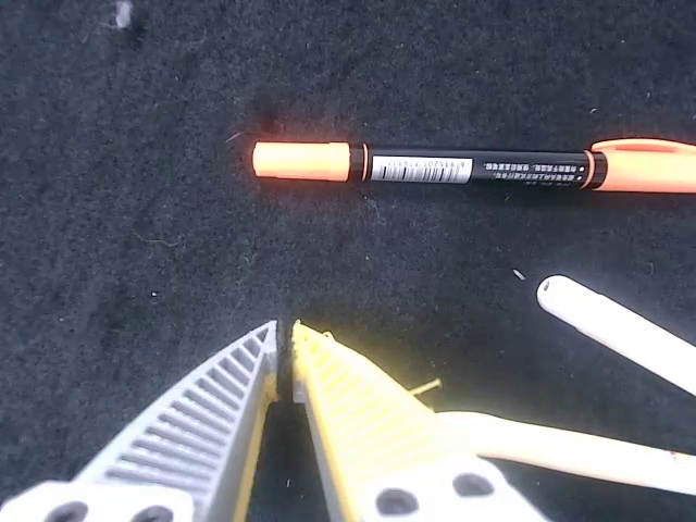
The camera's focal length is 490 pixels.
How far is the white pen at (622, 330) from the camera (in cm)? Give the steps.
Physical span ≈ 1.2 cm
Edge pixels: (612, 349), (633, 312)
Span in pixels = √((633 − 612)² + (349 − 312)²) = 43 px
Distance from the camera = focal length × physical span ÷ span in pixels = 490 × 1.2 ÷ 43 = 13.7 cm
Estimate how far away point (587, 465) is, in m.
0.13
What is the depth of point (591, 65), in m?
0.16
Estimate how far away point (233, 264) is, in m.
0.15
